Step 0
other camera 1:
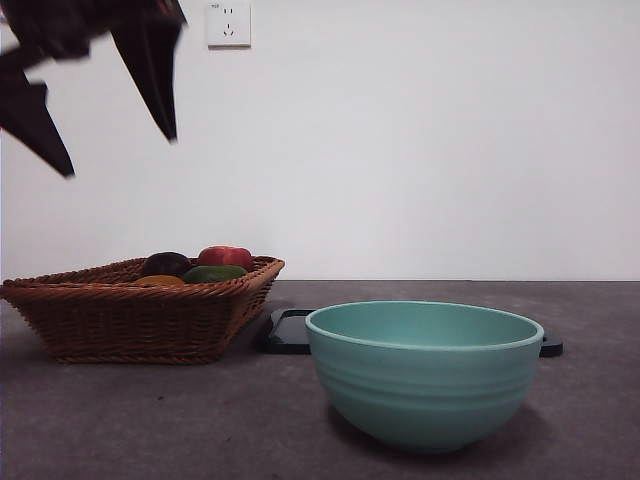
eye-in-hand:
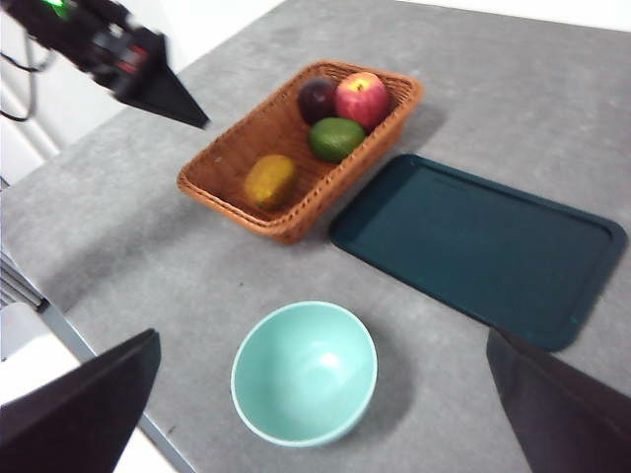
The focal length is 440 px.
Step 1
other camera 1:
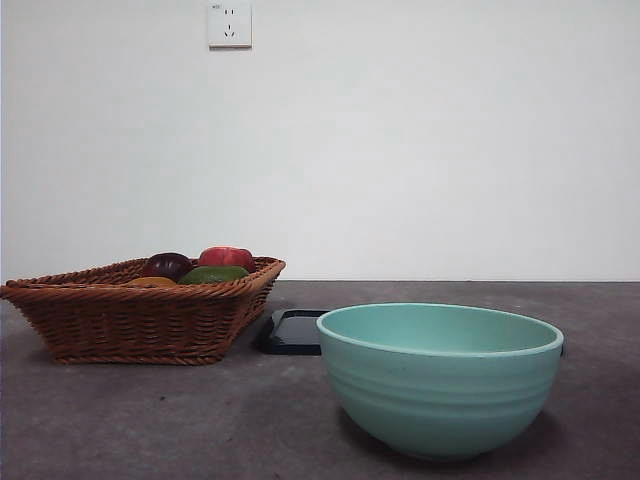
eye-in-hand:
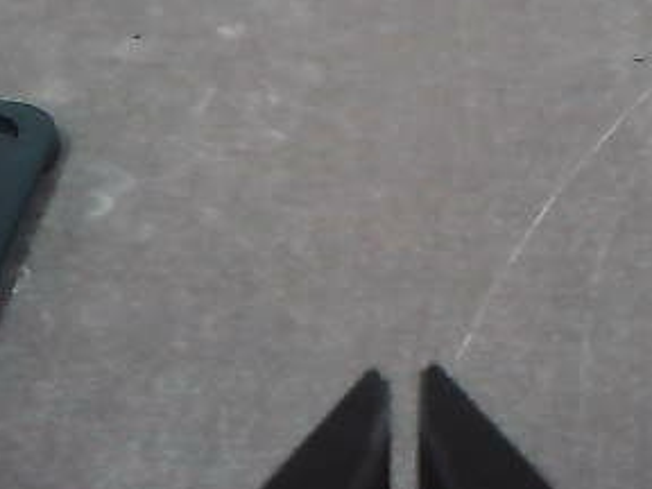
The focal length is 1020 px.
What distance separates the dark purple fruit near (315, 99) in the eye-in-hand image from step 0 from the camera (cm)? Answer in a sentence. It's 58.0 cm away.
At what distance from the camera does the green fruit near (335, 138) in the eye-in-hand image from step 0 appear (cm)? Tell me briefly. Around 53.3 cm.
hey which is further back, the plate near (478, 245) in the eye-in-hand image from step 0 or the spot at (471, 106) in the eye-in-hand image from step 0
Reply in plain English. The spot at (471, 106) in the eye-in-hand image from step 0, I'd say.
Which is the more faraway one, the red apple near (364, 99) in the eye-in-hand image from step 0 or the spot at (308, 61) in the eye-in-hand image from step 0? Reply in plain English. Farther: the spot at (308, 61) in the eye-in-hand image from step 0
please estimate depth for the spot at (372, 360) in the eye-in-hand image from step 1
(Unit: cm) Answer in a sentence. The camera is 29.6 cm from the spot at (372, 360) in the eye-in-hand image from step 1.
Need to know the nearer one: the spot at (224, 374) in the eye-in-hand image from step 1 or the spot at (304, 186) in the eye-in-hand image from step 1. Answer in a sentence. The nearer one is the spot at (224, 374) in the eye-in-hand image from step 1.
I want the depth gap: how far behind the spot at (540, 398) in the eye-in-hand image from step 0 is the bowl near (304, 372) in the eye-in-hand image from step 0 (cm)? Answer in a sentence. The bowl near (304, 372) in the eye-in-hand image from step 0 is farther by 31.9 cm.
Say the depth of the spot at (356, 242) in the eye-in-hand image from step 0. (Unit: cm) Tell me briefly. 49.3 cm from the camera.
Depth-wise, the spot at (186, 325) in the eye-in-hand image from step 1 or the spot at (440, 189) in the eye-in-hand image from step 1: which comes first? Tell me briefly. The spot at (186, 325) in the eye-in-hand image from step 1.
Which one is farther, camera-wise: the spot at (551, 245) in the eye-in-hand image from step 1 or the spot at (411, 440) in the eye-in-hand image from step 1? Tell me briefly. the spot at (551, 245) in the eye-in-hand image from step 1
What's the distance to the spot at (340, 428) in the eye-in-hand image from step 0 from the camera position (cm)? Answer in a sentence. I'd say 33.5 cm.
